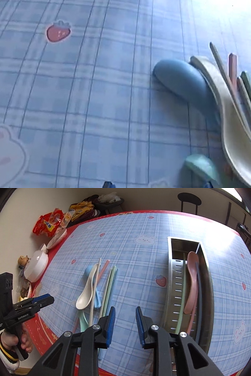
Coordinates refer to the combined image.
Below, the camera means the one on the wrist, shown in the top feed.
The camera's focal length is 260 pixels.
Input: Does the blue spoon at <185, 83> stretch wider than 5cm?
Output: No.
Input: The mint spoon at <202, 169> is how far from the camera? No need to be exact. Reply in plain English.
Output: The camera sees the mint spoon at <202, 169> at a depth of 19cm.
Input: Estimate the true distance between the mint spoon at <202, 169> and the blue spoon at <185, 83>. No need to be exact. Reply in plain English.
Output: The mint spoon at <202, 169> and the blue spoon at <185, 83> sit about 8cm from each other.
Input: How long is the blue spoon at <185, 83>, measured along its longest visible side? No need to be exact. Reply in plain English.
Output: The real-world length of the blue spoon at <185, 83> comes to approximately 7cm.
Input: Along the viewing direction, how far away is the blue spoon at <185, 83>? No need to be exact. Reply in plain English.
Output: Relative to the camera, the blue spoon at <185, 83> sits at a depth of 22cm.
